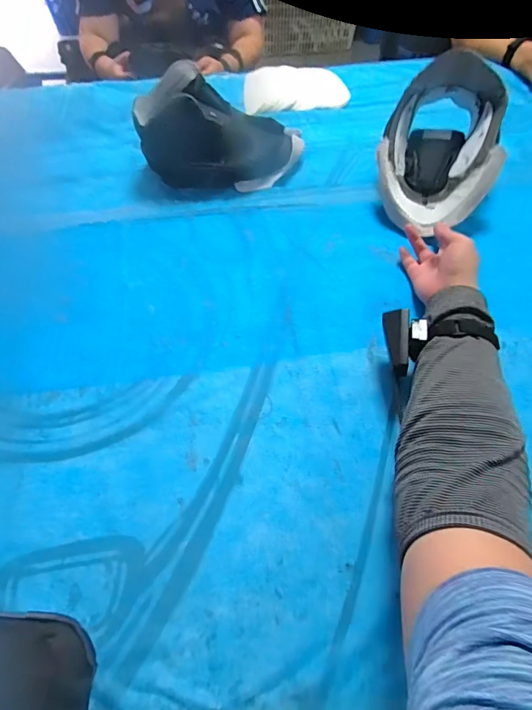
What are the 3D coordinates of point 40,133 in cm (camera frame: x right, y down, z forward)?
(-45.0, -44.1, 84.7)

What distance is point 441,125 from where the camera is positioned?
2.690ft

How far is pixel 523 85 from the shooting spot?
0.895 metres

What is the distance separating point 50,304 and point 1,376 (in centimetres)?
12.3

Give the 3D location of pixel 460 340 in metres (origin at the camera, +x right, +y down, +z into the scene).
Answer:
(0.197, -0.014, 0.430)

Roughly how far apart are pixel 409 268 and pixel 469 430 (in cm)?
30.6

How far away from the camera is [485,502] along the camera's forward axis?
0.964 ft

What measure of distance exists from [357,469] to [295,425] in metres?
0.082

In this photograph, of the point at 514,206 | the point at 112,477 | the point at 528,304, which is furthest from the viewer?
the point at 514,206

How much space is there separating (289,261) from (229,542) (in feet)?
1.291

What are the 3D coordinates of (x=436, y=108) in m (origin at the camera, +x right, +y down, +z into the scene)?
(0.333, -0.481, 0.831)

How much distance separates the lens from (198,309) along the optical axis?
0.584 metres

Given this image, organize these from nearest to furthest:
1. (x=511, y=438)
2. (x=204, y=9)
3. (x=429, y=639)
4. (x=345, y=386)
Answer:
(x=429, y=639) < (x=511, y=438) < (x=345, y=386) < (x=204, y=9)

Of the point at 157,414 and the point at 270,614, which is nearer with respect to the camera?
the point at 270,614

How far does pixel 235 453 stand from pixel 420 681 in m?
0.268

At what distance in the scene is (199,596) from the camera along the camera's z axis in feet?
1.258

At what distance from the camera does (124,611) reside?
0.377 meters

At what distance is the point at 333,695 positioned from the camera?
13.48 inches

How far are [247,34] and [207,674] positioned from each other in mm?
1519

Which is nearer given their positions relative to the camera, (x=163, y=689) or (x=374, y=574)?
(x=163, y=689)

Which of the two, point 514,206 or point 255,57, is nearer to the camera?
point 514,206

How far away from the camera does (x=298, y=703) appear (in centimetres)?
33.9

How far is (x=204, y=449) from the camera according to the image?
1.517 feet
